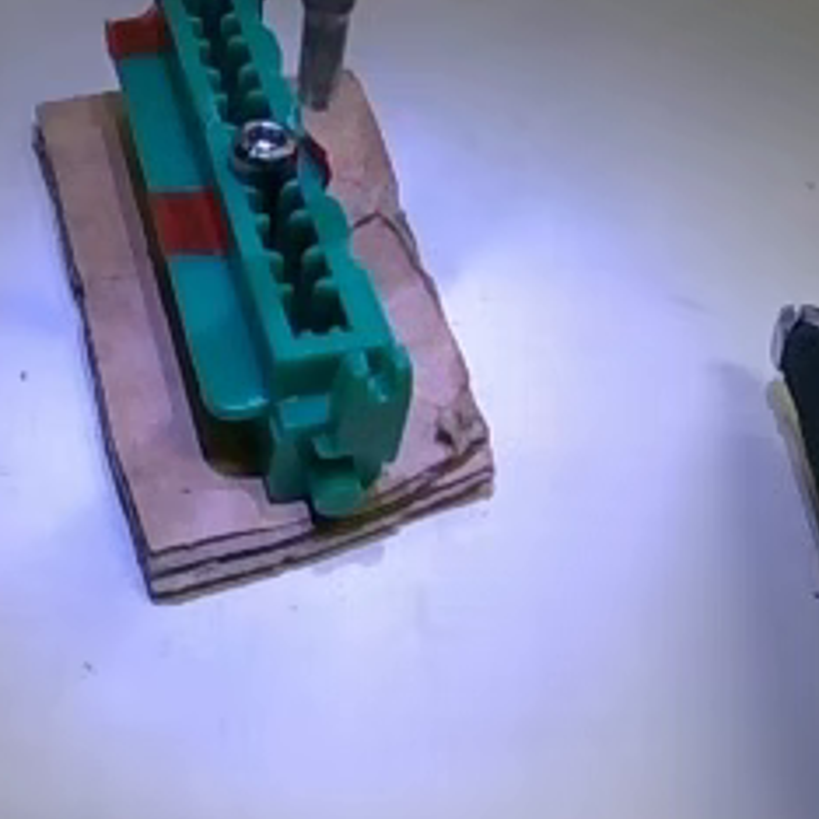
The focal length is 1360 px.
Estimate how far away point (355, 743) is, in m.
0.089
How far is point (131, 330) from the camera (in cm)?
10.9
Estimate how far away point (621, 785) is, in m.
0.087
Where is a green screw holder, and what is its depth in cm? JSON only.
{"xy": [295, 355], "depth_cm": 9.0}
